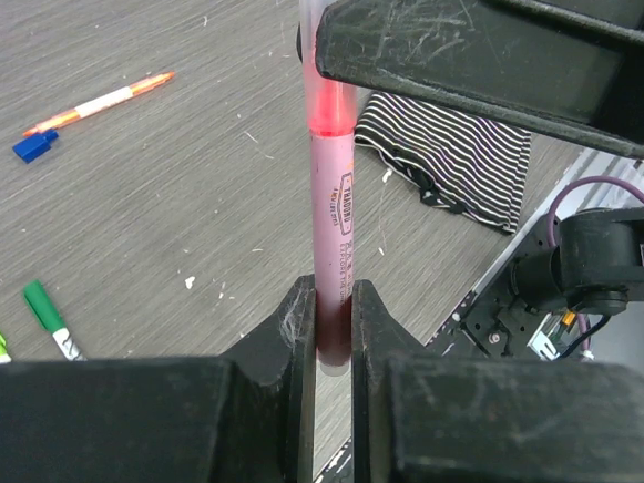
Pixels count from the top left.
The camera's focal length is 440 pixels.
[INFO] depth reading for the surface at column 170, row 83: 0.414 m
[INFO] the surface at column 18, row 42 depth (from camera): 0.379 m
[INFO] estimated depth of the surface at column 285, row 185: 0.422 m
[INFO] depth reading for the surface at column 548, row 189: 0.536 m
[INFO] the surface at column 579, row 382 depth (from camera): 0.033 m
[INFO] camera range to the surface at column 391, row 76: 0.089 m
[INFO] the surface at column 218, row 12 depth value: 0.454 m
